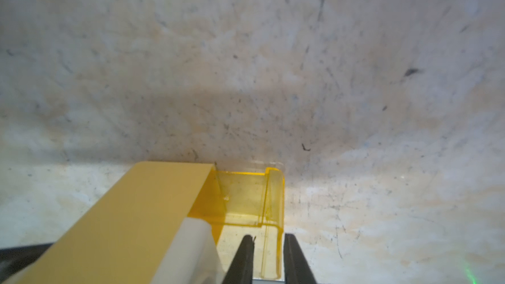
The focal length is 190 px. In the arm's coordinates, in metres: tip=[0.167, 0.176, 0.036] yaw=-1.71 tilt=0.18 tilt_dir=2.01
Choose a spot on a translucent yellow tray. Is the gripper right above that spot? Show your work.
Translucent yellow tray: at (240, 202)
Where the gripper would land: (275, 206)
Gap right in the image ~ -0.022 m
Gap up in the image ~ -0.006 m, ignoring height (the point only appears above the landing spot because of the viewpoint)
Image right, in the arm's axes = (cos(yaw), sin(yaw)) = (cos(-1.71), sin(-1.71)) = (-0.139, -0.990)
Image up, in the arm's axes = (-sin(yaw), cos(yaw)) = (0.990, -0.139)
Move = gap right * image right + gap up * image up = -0.022 * (-0.139, -0.990) + (-0.006) * (0.990, -0.139) = (-0.003, 0.023) m
New position = tip + move = (0.167, 0.176) + (-0.003, 0.023) = (0.164, 0.199) m
Distance to move = sqrt((-0.003)**2 + 0.023**2) = 0.023 m
Lined up (within 0.02 m)? 0.023 >= 0.02, so no
